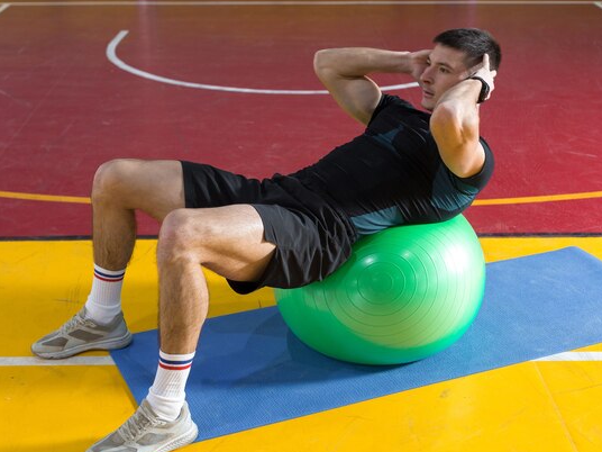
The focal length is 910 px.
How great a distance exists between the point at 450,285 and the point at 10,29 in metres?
7.20

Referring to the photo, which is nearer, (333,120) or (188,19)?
(333,120)

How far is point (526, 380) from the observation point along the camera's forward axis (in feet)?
11.9

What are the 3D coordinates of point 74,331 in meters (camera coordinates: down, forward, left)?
(0.44, 3.84, 0.95)

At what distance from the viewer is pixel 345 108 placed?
4.23 m

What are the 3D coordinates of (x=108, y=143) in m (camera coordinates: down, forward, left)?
(-0.57, 6.31, 1.33)

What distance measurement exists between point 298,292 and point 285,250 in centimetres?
35

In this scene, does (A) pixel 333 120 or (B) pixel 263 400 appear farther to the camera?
(A) pixel 333 120

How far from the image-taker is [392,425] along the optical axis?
336cm

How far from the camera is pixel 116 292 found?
12.6 feet

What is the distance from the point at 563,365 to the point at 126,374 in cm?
177

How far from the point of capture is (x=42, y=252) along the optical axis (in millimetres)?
4739

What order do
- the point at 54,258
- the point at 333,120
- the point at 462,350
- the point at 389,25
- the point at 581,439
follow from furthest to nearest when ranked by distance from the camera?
the point at 389,25 > the point at 333,120 > the point at 54,258 > the point at 462,350 > the point at 581,439

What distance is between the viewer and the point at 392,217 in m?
3.64

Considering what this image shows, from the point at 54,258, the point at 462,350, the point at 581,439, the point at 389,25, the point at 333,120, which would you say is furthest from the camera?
the point at 389,25

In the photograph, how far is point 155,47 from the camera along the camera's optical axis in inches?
342

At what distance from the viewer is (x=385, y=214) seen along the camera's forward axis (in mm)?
3624

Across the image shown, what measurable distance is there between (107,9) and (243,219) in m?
7.84

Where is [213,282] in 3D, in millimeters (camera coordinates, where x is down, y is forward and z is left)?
(279, 4492, 428)

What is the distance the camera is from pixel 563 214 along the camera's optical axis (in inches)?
205

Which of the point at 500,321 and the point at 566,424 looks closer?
the point at 566,424

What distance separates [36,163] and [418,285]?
3333mm

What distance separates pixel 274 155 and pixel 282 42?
323 centimetres
